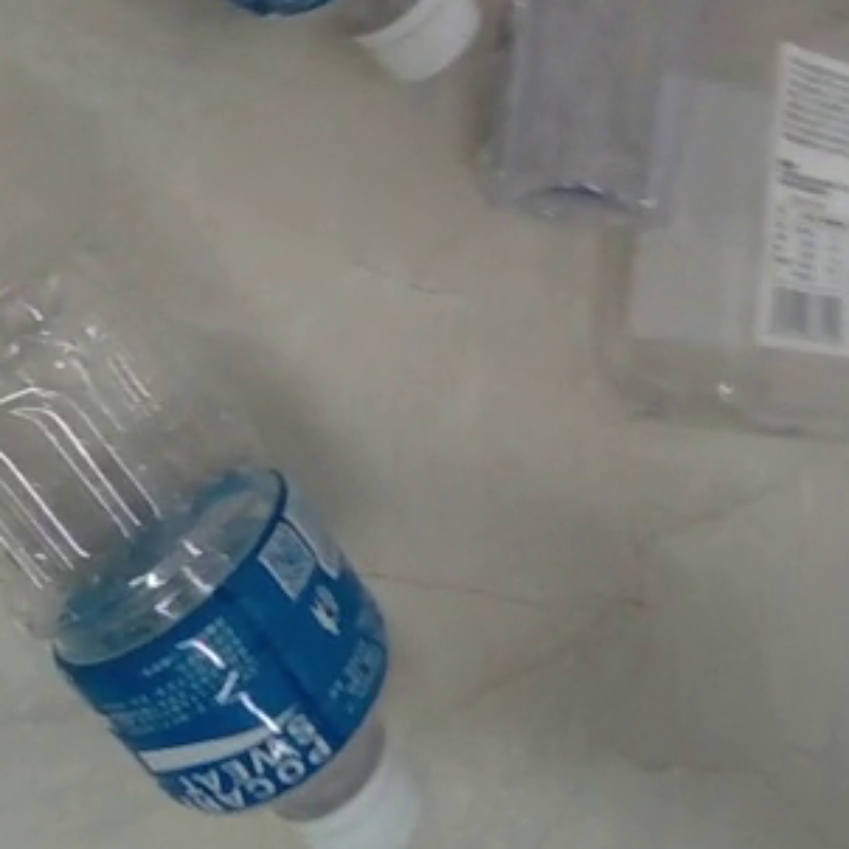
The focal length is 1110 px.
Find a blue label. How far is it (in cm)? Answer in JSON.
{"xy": [257, 687], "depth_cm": 22.0}
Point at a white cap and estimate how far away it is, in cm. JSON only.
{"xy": [420, 46], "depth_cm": 28.1}
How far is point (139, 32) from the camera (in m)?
0.275
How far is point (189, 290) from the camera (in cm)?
28.1
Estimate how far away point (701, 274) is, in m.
0.295
